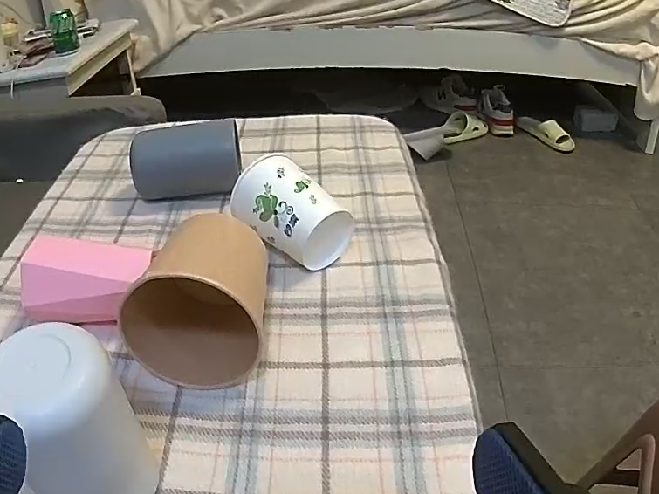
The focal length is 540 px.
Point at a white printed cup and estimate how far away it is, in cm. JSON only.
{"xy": [278, 202], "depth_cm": 40.2}
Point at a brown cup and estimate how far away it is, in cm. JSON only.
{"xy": [191, 315], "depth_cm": 38.1}
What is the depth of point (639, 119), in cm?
144.7
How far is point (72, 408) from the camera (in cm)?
21.3
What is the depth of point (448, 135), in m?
1.63
